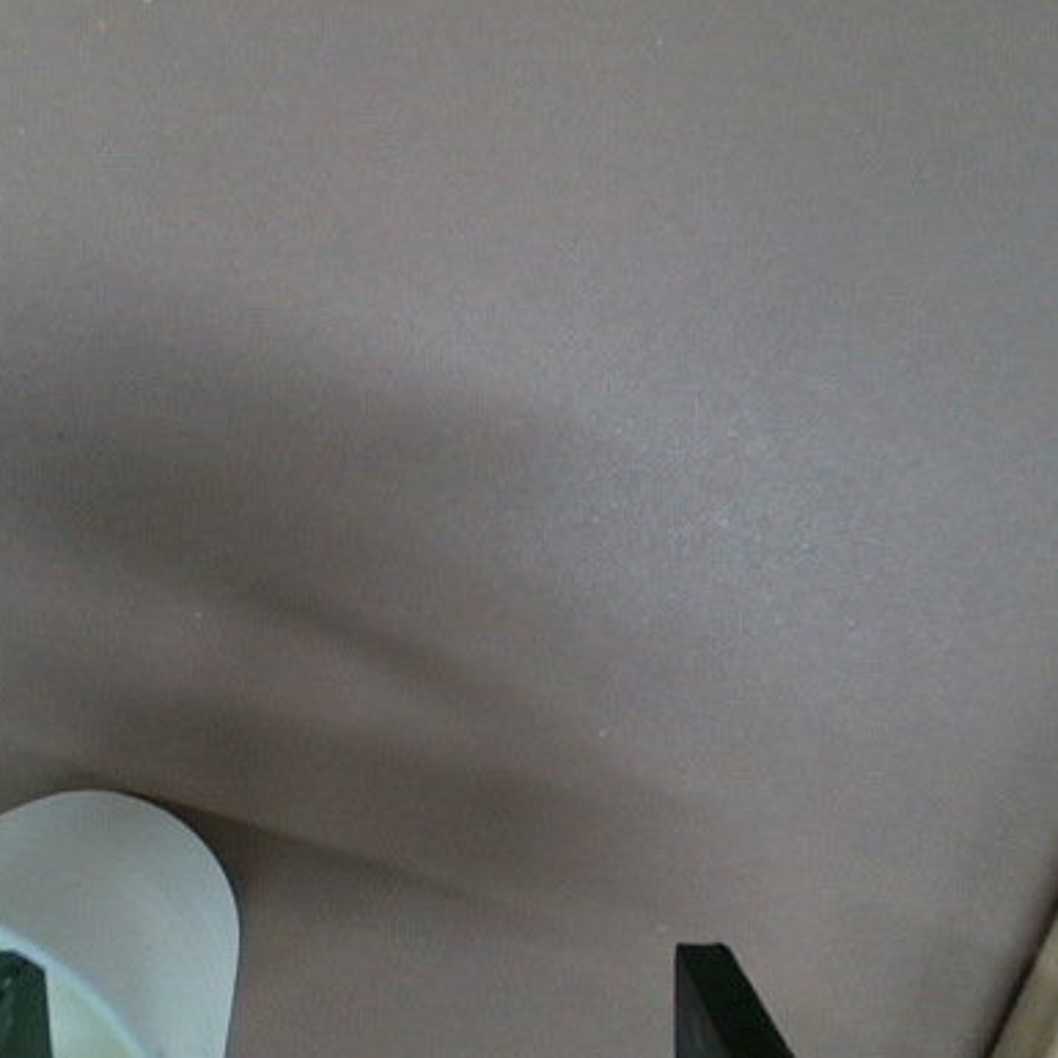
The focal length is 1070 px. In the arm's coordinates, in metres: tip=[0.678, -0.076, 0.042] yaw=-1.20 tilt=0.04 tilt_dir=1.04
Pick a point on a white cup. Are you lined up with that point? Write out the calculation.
White cup: pixel (97, 886)
Spot straight below the gripper: (377, 859)
Error right in the image ≈ -0.037 m
Error up in the image ≈ 0.014 m, after correcting for the viewing angle (in raw pixels, the point is below the landing spot)
Image right, in the arm's axes = (cos(yaw), sin(yaw)) = (cos(-1.20), sin(-1.20)) = (0.362, -0.932)
Image up, in the arm's axes = (-sin(yaw), cos(yaw)) = (0.932, 0.362)
Move = error right × image right + error up × image up = -0.037 × (0.362, -0.932) + 0.014 × (0.932, 0.362) = (0.000, 0.040) m
New position = tip + move = (0.678, -0.076) + (0.000, 0.040) = (0.678, -0.036) m
Distance to move = √(0.000² + 0.040²) = 0.040 m
Lined up (within 0.02 m)? 0.040 ≥ 0.02, so no
